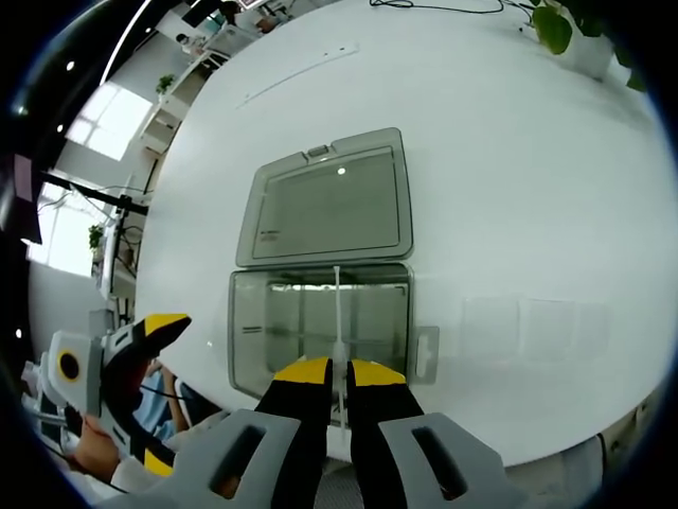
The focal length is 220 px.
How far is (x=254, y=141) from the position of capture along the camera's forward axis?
305mm

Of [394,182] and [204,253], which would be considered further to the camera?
[204,253]

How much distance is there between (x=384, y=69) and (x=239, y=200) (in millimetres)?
281

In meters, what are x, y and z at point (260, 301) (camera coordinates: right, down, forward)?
(-0.084, 0.045, 0.223)

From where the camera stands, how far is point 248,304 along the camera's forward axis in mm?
208

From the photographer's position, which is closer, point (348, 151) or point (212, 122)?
point (348, 151)

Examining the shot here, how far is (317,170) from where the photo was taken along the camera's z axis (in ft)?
0.677

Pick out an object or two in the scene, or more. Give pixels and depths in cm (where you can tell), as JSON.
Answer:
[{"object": "open plastic box", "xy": [234, 329], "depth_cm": 19.0}, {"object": "clear divider", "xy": [333, 305]}]

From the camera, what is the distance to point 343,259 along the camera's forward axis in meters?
0.155

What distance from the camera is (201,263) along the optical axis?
0.305 metres

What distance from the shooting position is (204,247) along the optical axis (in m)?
0.308

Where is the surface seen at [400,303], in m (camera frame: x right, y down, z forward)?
(0.048, 0.035, 0.171)

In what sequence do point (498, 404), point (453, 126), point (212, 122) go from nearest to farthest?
point (498, 404), point (453, 126), point (212, 122)

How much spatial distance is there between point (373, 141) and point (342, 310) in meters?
0.152

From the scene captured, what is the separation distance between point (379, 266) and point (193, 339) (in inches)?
12.83

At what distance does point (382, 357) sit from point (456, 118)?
241mm

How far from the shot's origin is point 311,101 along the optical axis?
0.269m

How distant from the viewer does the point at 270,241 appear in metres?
0.207
